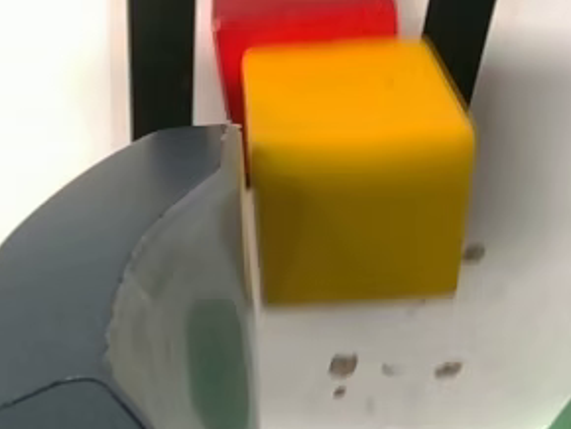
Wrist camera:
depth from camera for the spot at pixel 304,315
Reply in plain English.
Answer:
Its depth is about 271 mm.
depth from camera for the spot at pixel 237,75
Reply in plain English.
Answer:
Its depth is about 171 mm.
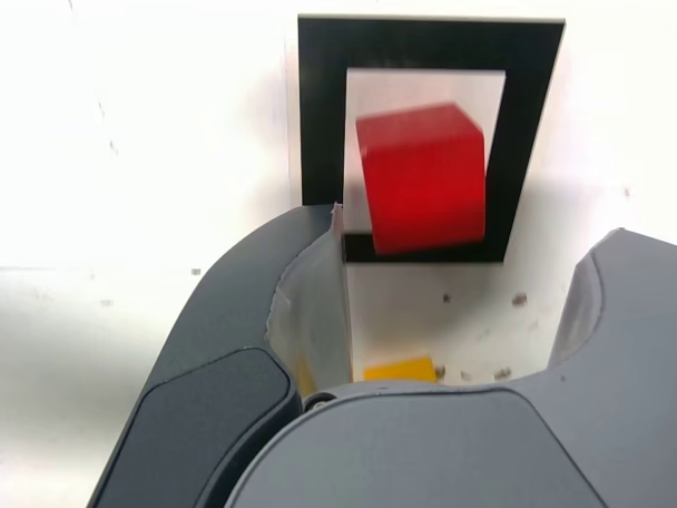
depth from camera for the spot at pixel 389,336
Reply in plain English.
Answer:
Its depth is about 237 mm.
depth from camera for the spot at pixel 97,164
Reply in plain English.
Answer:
Its depth is about 181 mm.
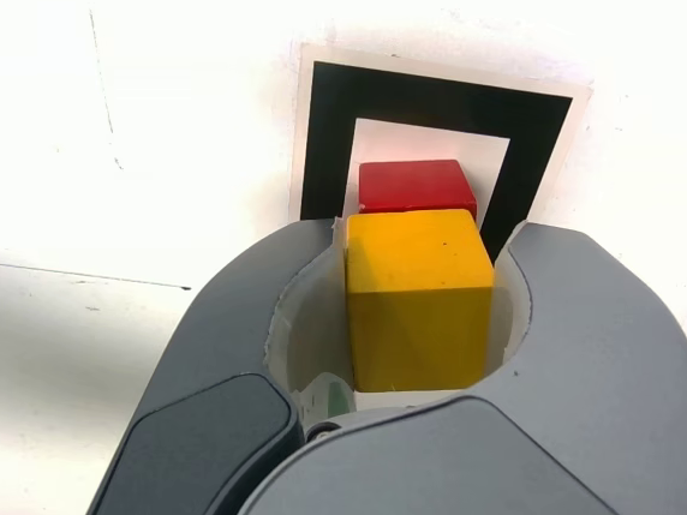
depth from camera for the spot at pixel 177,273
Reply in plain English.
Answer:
Its depth is about 223 mm.
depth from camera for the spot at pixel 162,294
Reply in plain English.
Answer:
Its depth is about 230 mm.
